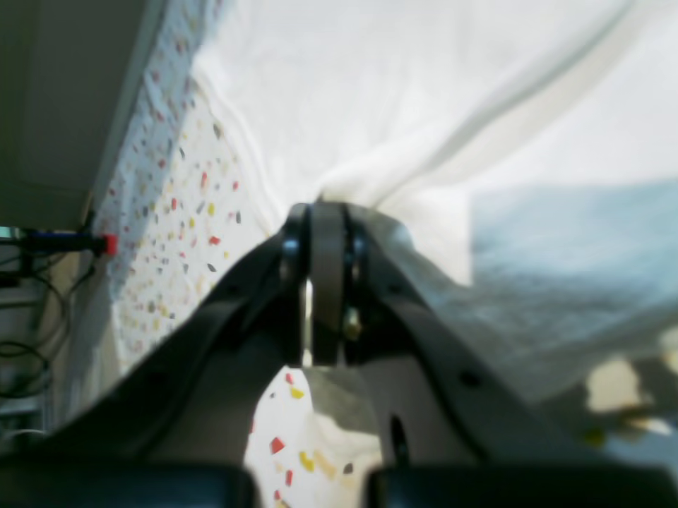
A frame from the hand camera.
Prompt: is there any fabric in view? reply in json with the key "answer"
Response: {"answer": "yes"}

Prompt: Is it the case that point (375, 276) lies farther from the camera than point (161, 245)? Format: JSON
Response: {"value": false}

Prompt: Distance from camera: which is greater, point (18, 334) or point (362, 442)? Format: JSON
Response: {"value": "point (18, 334)"}

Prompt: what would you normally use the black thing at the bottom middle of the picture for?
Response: it's a gripper, used for grabbing and holding things.

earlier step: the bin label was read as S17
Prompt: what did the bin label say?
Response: S17

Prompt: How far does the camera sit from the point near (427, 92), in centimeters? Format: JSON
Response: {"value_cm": 16.3}

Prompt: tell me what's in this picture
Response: a black gripper is at a piece of white and grayish-blue fabric lying on a white surface with colorful specks, with some dark cables off to the left.

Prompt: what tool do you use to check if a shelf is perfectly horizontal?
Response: a spirit level

